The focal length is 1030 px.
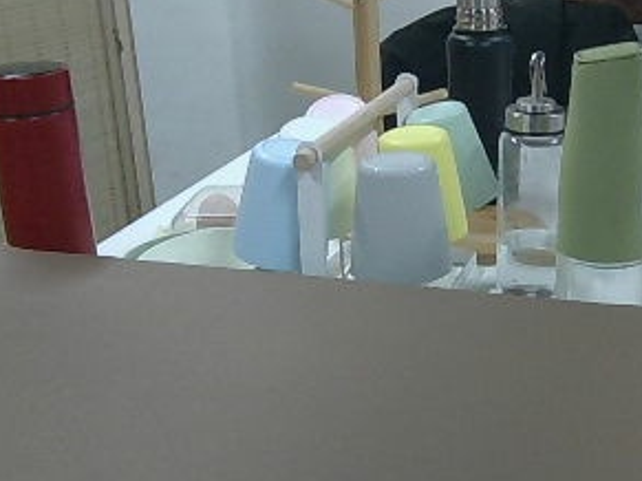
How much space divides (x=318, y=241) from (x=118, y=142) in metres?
1.308

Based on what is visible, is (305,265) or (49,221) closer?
(305,265)

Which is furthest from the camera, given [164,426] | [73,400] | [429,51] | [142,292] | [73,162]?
[429,51]

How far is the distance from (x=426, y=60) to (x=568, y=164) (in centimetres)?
62.6

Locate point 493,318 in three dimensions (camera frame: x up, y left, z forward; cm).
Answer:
(-4.7, -10.2, 60.6)

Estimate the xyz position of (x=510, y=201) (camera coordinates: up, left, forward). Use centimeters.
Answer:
(3.2, -15.6, 83.4)

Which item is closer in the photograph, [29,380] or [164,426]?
[164,426]

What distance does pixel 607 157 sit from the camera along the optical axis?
0.683m

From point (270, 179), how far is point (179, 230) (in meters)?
0.208

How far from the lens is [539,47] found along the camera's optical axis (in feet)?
4.347

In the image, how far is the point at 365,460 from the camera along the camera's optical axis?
0.482 meters

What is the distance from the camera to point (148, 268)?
0.717m

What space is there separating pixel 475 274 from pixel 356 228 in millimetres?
198

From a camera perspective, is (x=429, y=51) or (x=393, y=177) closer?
(x=393, y=177)

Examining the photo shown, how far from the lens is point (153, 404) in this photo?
54.8cm

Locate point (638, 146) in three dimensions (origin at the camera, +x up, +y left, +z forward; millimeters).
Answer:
(64, -217, 681)

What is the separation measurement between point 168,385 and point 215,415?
4.5 cm

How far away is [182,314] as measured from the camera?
64.7 cm

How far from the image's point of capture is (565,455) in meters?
0.470

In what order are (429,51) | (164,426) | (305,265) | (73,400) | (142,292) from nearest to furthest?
(164,426) → (73,400) → (142,292) → (305,265) → (429,51)

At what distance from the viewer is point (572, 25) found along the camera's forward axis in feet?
4.350

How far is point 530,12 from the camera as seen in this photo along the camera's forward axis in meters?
1.340

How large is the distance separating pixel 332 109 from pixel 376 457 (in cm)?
43.4
